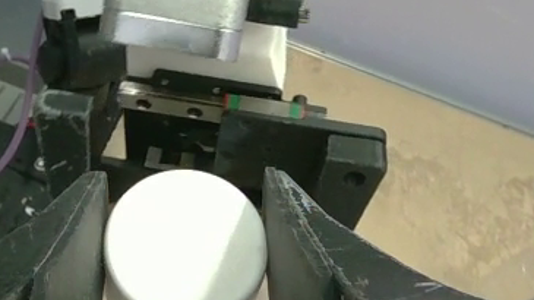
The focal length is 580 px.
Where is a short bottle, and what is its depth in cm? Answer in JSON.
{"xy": [205, 287], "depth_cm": 12.4}
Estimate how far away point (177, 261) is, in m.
0.126
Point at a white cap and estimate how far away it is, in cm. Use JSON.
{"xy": [186, 236], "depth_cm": 12.9}
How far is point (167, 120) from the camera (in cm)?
23.6
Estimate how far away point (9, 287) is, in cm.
7.5
